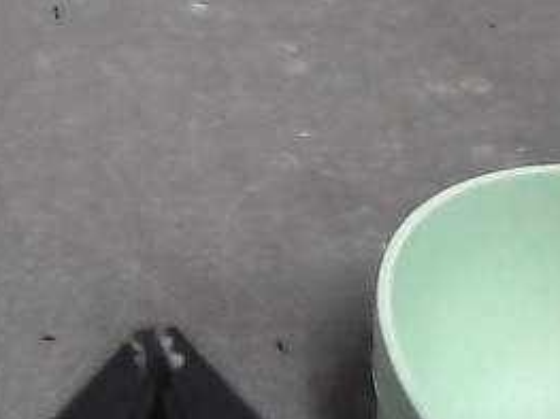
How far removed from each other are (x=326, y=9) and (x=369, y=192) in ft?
0.602

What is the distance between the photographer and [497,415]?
280 millimetres

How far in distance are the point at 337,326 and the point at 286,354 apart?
0.076ft

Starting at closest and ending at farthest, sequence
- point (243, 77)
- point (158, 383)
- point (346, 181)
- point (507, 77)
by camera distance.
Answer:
point (158, 383) < point (346, 181) < point (243, 77) < point (507, 77)

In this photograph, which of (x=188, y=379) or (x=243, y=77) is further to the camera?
(x=243, y=77)

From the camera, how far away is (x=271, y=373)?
0.993ft

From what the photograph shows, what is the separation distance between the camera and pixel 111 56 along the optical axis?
0.467 meters

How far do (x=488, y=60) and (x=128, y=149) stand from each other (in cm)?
21.0

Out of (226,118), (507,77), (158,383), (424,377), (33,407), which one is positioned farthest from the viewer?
(507,77)

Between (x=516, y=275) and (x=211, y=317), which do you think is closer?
(x=516, y=275)

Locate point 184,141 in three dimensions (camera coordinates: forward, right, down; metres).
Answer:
(0.408, -0.040, -0.029)

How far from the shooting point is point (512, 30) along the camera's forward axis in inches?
21.49

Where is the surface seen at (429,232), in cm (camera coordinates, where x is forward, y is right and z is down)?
(25.1, 3.7, 0.6)

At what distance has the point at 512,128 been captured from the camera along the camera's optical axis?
45.2cm

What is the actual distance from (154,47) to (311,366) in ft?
0.744

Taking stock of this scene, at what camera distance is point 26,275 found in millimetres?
323

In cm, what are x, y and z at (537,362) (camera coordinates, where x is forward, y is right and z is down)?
(28.9, 7.2, 4.3)

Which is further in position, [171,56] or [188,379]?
[171,56]

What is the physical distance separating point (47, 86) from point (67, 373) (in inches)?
7.27

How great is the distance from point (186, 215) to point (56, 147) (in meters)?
0.069

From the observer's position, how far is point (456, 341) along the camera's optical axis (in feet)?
0.886

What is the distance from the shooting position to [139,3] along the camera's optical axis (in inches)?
20.56

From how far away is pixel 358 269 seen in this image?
353 mm
